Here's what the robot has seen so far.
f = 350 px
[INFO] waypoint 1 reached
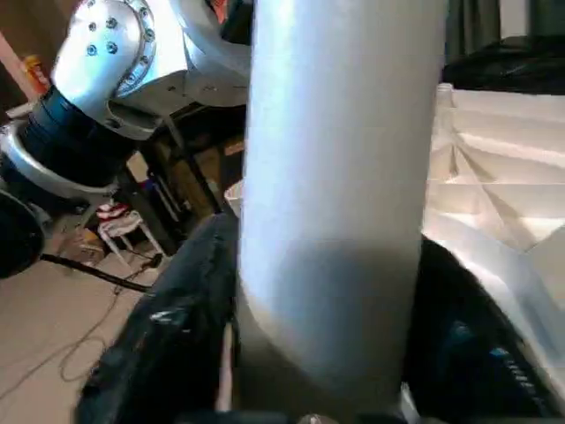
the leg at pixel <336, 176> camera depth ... 6.7 cm
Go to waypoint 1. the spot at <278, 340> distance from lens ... 7.5 cm
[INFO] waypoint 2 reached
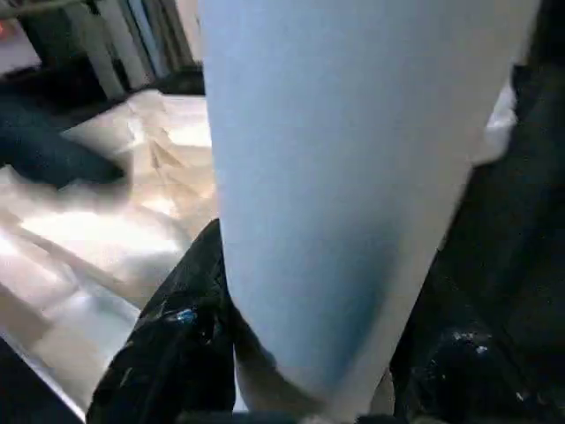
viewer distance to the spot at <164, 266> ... 28.3 cm
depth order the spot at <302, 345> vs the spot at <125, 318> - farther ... the spot at <125, 318>
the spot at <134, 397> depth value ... 5.5 cm
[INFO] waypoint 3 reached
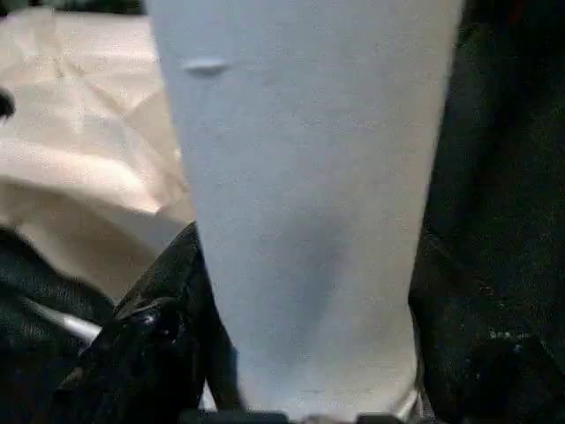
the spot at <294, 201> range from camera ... 5.9 cm
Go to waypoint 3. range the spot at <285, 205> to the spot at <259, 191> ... 0.5 cm
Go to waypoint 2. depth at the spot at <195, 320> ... 6.6 cm
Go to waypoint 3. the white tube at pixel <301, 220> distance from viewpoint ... 6.1 cm
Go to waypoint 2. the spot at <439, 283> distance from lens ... 7.5 cm
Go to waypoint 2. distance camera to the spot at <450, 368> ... 6.4 cm
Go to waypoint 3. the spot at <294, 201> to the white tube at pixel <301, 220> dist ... 0.4 cm
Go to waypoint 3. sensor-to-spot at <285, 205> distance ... 6.0 cm
